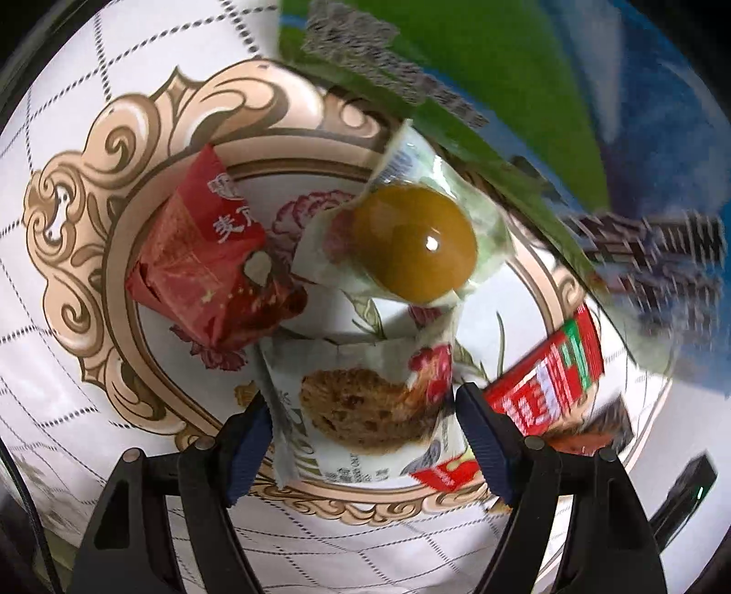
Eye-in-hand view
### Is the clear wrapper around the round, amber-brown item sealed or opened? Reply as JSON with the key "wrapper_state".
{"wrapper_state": "sealed"}

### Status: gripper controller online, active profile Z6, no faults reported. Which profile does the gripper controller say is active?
Profile Z6

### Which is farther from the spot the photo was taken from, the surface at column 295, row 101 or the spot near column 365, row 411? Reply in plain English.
Comparing how far the surface at column 295, row 101 and the spot near column 365, row 411 are from the camera, the farther is the spot near column 365, row 411.

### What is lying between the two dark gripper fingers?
A white packet with brown food pictured

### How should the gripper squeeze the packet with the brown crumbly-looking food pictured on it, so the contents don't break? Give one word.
Gently

